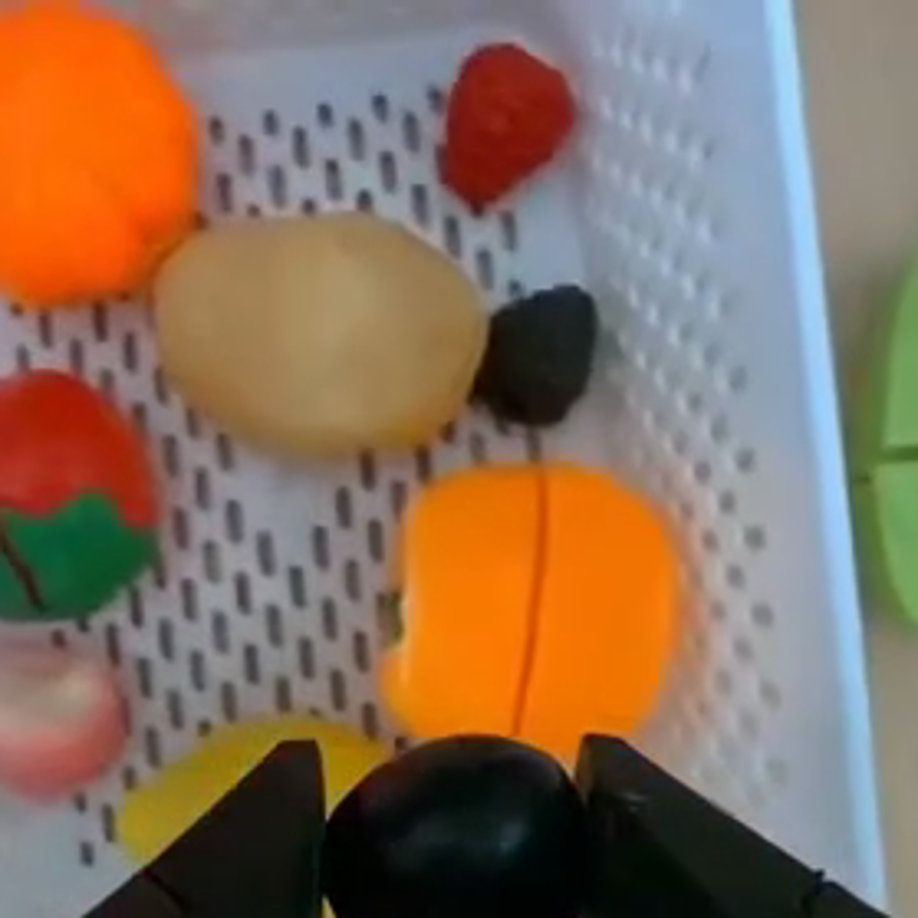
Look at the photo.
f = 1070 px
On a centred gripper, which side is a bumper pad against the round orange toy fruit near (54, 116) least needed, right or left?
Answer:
Right
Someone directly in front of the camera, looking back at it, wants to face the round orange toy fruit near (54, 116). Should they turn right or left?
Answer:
Right
